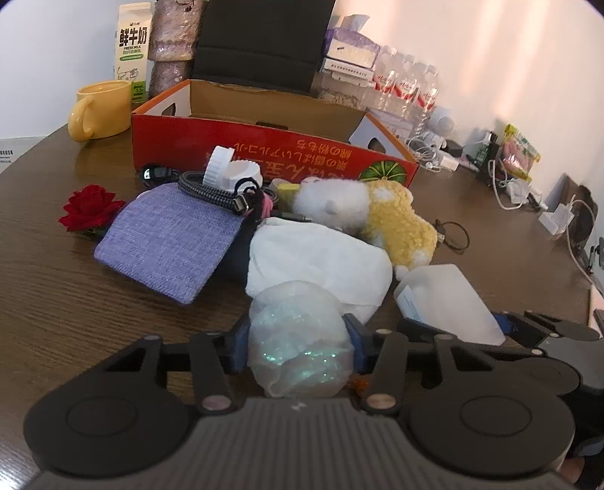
Seen from the camera, the spot at (x=242, y=116) lies further off than the spot at (x=91, y=316) by about thirty-one centimetres.
Relative to the camera, the spot at (x=97, y=105) sits at a depth of twenty-nine centimetres.
The scene depth at the spot at (x=428, y=106) is sixty centimetres.
